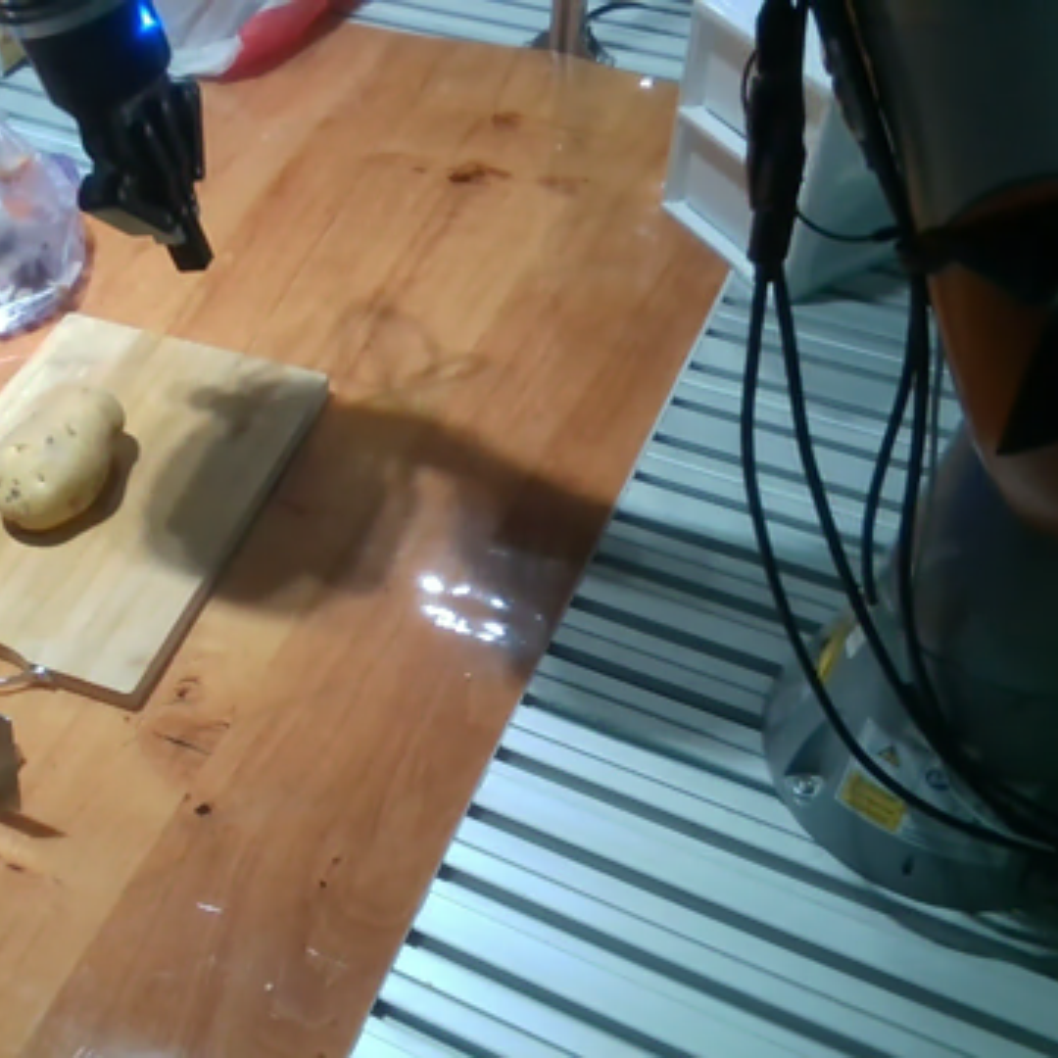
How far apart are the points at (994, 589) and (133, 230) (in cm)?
50.7
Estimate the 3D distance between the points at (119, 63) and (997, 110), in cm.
44.3
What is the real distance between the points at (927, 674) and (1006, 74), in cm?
31.8
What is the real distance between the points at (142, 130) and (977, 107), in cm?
44.8
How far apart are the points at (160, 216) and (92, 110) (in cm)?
7.5
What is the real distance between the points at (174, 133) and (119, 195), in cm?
6.6
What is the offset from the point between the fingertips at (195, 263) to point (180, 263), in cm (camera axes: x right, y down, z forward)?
-0.7, 0.3, -1.8
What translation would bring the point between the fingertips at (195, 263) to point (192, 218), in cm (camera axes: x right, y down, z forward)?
0.1, -2.3, -2.0
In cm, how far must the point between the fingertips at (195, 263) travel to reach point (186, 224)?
3.6
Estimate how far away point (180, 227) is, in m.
0.816
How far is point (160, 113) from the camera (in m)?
0.780
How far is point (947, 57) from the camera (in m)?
0.482
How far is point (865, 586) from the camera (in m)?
0.718
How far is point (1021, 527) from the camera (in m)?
0.530
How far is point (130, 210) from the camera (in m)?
0.762
